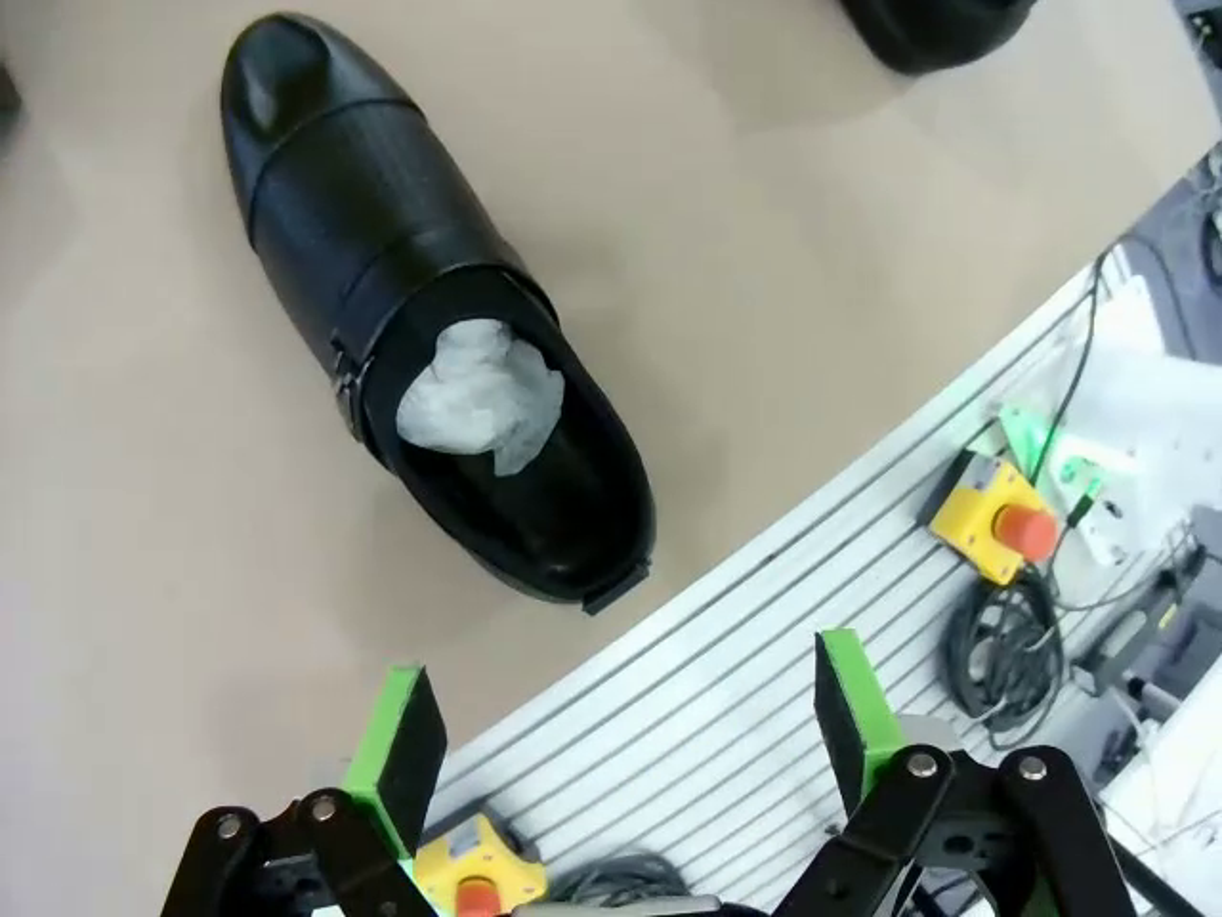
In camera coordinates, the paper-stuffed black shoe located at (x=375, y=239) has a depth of 21 centimeters.
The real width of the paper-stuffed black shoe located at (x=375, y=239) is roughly 7 centimeters.
